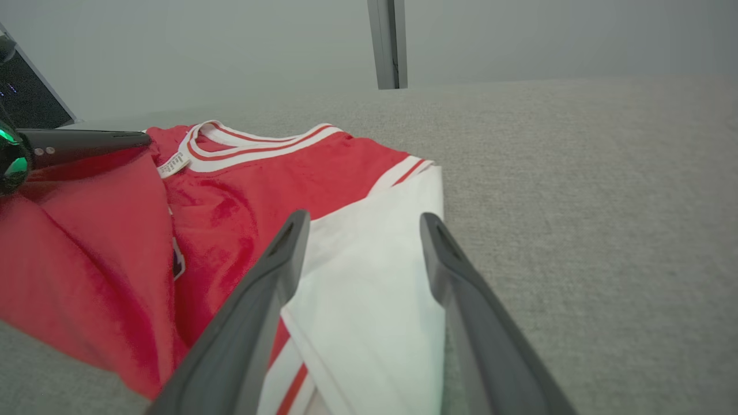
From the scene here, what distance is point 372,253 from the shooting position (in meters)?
0.135

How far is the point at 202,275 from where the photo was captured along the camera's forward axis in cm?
13.4

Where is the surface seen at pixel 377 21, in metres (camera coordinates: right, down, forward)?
(0.019, -0.346, 0.526)

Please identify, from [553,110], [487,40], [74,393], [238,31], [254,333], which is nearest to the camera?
[254,333]

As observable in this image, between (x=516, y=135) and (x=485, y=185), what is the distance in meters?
0.064

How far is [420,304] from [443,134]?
0.139 meters

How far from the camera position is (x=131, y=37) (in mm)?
621

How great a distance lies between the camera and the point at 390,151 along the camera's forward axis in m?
0.185

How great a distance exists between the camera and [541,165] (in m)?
0.172

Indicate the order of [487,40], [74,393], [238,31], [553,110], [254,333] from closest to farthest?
[254,333], [74,393], [553,110], [487,40], [238,31]

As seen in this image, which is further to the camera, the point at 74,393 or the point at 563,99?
the point at 563,99

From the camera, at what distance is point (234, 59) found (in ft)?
2.036

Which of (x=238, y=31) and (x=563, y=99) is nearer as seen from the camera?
(x=563, y=99)

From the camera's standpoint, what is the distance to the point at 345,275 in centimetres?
12.9

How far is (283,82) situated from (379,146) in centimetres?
55.1

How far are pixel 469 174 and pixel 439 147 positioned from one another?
0.036 metres

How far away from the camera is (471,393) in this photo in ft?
0.205

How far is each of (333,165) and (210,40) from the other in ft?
2.043

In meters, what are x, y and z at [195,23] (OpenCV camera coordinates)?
(-0.360, -0.380, 0.579)

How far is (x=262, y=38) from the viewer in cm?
58.1

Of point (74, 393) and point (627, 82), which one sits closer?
point (74, 393)

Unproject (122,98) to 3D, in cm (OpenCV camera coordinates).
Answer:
(-67.1, -29.1, 75.1)

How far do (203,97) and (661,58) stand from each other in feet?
3.110
